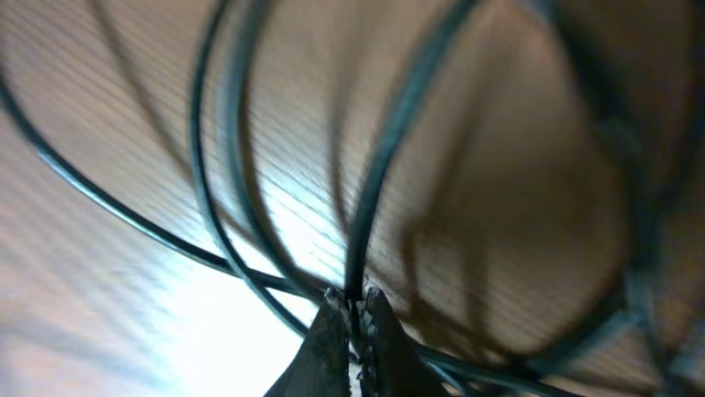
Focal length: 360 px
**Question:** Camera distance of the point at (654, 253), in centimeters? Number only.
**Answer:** 11.8

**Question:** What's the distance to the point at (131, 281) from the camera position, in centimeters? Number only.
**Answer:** 14.9

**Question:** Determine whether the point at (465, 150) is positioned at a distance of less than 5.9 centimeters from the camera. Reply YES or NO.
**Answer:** NO

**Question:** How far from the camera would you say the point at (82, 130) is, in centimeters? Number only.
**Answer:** 14.5

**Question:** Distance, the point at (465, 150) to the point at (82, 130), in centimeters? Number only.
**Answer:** 15.1

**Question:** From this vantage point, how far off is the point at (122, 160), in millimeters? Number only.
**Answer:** 143

